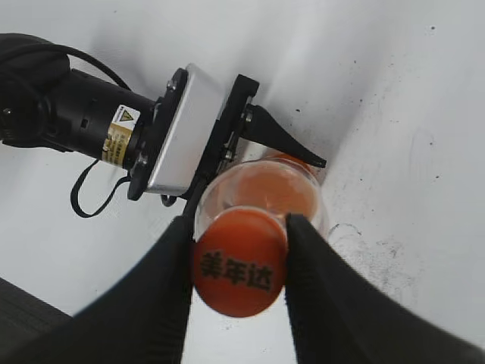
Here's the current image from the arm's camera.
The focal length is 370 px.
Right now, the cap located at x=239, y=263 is 0.017 m from the gripper tips.
